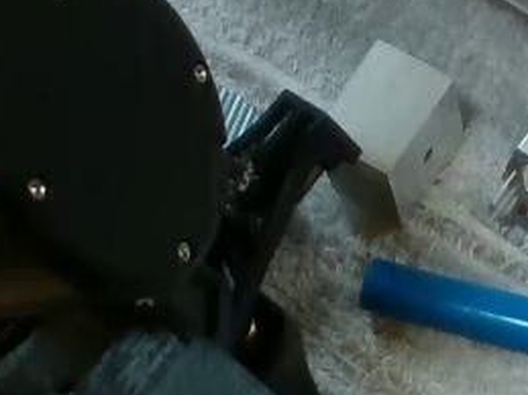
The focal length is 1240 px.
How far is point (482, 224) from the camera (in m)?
0.417
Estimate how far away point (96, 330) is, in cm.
25.9
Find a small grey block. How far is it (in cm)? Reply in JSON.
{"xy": [400, 129], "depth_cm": 38.9}
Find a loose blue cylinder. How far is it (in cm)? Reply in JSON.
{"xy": [457, 308], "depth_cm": 39.9}
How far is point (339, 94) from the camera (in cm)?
43.8
